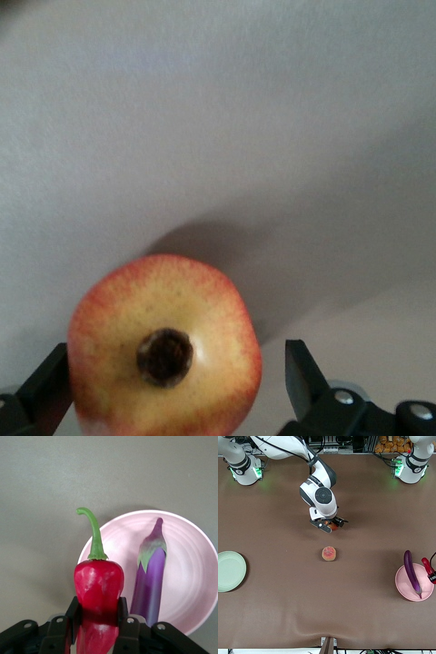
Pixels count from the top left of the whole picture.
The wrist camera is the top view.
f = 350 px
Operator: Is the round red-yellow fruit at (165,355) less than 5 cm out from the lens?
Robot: no
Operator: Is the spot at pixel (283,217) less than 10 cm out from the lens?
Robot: no
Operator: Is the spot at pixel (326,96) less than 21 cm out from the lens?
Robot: yes
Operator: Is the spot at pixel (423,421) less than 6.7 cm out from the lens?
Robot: no
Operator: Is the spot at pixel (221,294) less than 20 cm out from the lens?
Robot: yes
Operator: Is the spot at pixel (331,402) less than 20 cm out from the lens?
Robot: yes
